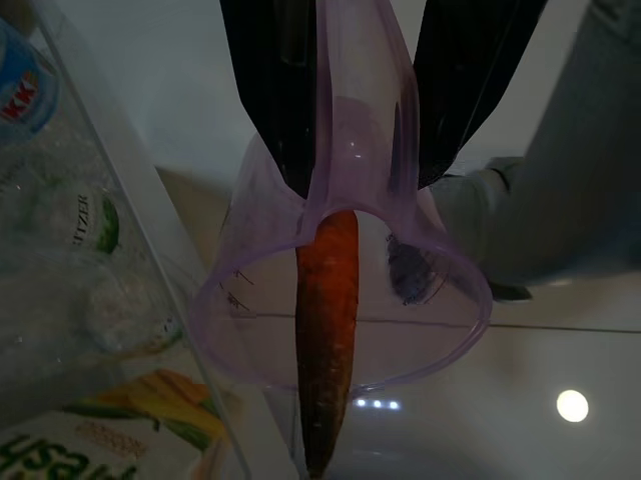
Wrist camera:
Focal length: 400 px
Estimate depth: the surface at 288,48. (in cm)
That's 6.6 centimeters.
Give the pixel coordinates of a carrot.
326,341
